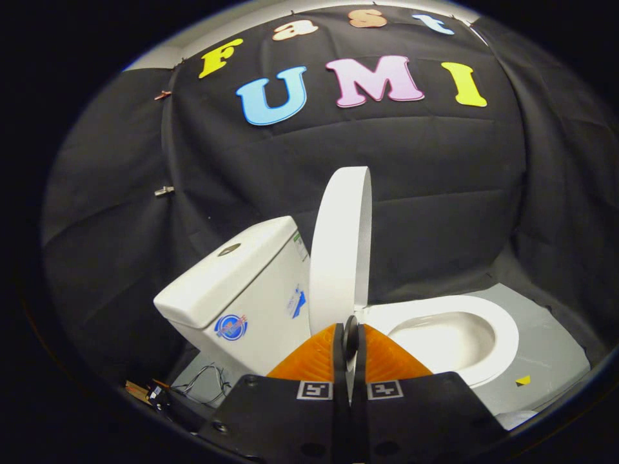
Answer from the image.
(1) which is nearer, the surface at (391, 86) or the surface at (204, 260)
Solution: the surface at (204, 260)
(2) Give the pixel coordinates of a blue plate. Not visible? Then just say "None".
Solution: None
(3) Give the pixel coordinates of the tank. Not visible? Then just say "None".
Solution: (235, 283)
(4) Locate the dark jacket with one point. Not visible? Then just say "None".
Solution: None
